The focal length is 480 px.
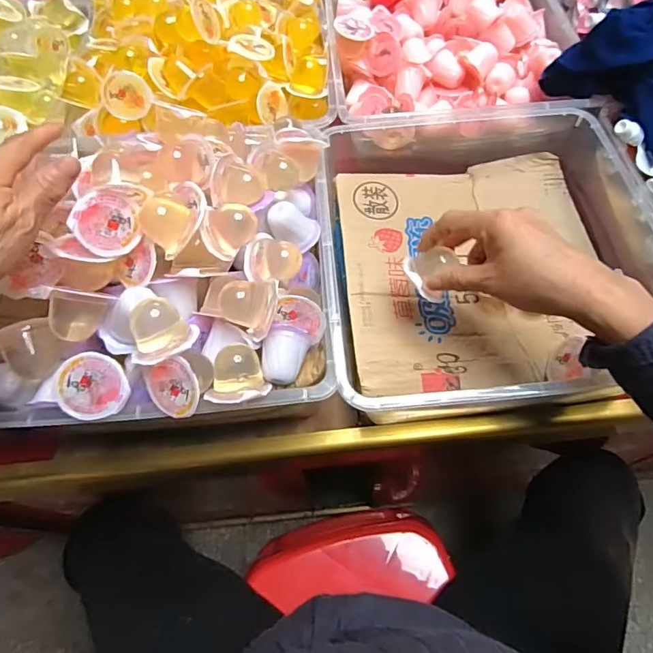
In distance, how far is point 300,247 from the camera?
0.41 metres

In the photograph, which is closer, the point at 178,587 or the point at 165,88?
the point at 165,88

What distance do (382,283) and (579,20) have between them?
0.43m

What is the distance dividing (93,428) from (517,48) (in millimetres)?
650

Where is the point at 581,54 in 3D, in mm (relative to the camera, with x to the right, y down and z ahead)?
(274, -293, 463)

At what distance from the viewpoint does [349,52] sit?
0.54 meters

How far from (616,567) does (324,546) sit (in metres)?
0.36

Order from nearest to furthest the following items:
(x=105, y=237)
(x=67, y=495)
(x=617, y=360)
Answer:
1. (x=617, y=360)
2. (x=105, y=237)
3. (x=67, y=495)

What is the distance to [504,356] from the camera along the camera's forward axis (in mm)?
436

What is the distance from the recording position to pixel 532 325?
1.499ft

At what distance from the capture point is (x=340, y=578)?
63.5cm

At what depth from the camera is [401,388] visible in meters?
0.42

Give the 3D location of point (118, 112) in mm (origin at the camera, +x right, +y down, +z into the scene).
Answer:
(-218, -228, 490)

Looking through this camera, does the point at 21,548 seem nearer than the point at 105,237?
No

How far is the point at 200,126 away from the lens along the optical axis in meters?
0.42

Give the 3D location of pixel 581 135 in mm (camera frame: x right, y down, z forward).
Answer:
(295, -222, 511)

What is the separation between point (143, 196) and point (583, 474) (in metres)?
0.66

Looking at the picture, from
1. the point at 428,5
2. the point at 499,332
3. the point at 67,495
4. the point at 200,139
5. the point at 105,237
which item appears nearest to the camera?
the point at 105,237

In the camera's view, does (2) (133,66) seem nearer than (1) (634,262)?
No

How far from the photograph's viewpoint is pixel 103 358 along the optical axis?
0.35m

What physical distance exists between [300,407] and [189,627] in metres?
0.28

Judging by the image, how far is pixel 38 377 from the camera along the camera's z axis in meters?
0.38

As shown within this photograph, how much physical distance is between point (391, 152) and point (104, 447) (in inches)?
17.29
